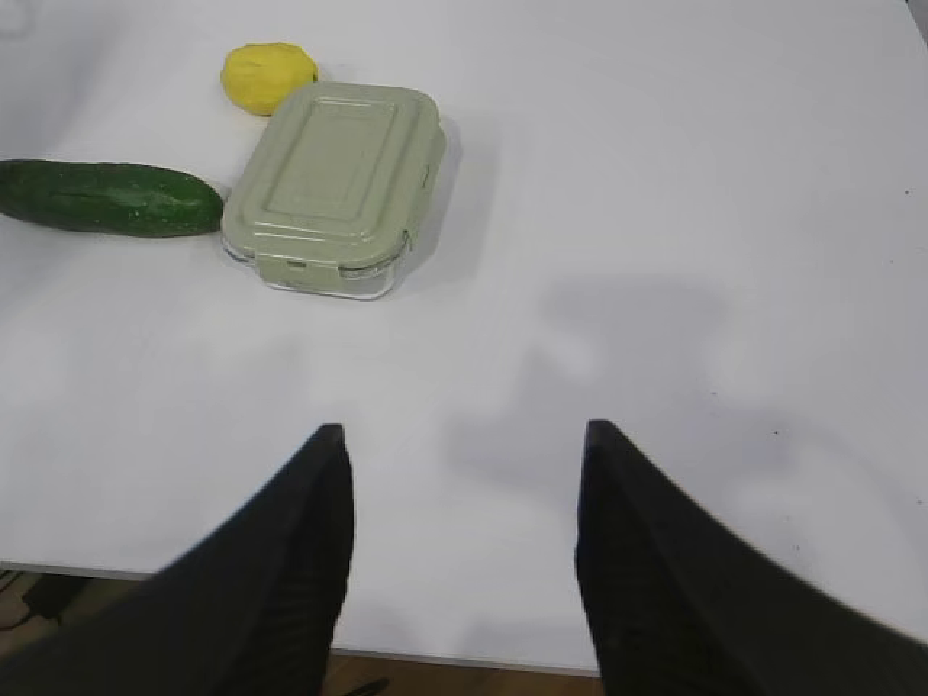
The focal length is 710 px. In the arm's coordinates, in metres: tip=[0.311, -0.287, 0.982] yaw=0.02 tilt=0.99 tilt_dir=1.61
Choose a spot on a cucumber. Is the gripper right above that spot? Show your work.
Cucumber: at (109, 197)
Going straight down, the gripper lands at: (473, 656)
Offset right in the picture ≈ -0.214 m
Offset up in the picture ≈ 0.256 m
Picture right, in the arm's axes = (cos(yaw), sin(yaw)) = (cos(0.02), sin(0.02)) = (1.000, 0.020)
Picture up, in the arm's axes = (-sin(yaw), cos(yaw)) = (-0.020, 1.000)
Move = offset right × picture right + offset up × picture up = -0.214 × (1.000, 0.020) + 0.256 × (-0.020, 1.000) = (-0.219, 0.252) m
New position = tip + move = (0.311, -0.287) + (-0.219, 0.252) = (0.092, -0.035) m
Distance to move = √((-0.219)² + 0.252²) = 0.334 m
Lined up (within 0.02 m)? 0.334 ≥ 0.02, so no
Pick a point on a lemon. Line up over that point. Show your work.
Lemon: at (268, 77)
Going straight down, the gripper lands at: (473, 656)
Offset right in the picture ≈ -0.133 m
Offset up in the picture ≈ 0.368 m
Picture right, in the arm's axes = (cos(yaw), sin(yaw)) = (cos(0.02), sin(0.02)) = (1.000, 0.020)
Picture up, in the arm's axes = (-sin(yaw), cos(yaw)) = (-0.020, 1.000)
Move = offset right × picture right + offset up × picture up = -0.133 × (1.000, 0.020) + 0.368 × (-0.020, 1.000) = (-0.140, 0.365) m
New position = tip + move = (0.311, -0.287) + (-0.140, 0.365) = (0.171, 0.078) m
Distance to move = √((-0.140)² + 0.365²) = 0.391 m
Lined up before moving (within 0.02 m)? 0.391 ≥ 0.02, so no
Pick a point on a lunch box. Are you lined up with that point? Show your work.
Lunch box: at (334, 189)
Going straight down, the gripper lands at: (473, 656)
Offset right in the picture ≈ -0.072 m
Offset up in the picture ≈ 0.236 m
Picture right, in the arm's axes = (cos(yaw), sin(yaw)) = (cos(0.02), sin(0.02)) = (1.000, 0.020)
Picture up, in the arm's axes = (-sin(yaw), cos(yaw)) = (-0.020, 1.000)
Move = offset right × picture right + offset up × picture up = -0.072 × (1.000, 0.020) + 0.236 × (-0.020, 1.000) = (-0.077, 0.235) m
New position = tip + move = (0.311, -0.287) + (-0.077, 0.235) = (0.234, -0.052) m
Distance to move = √((-0.077)² + 0.235²) = 0.247 m
Lined up (within 0.02 m)? 0.247 ≥ 0.02, so no
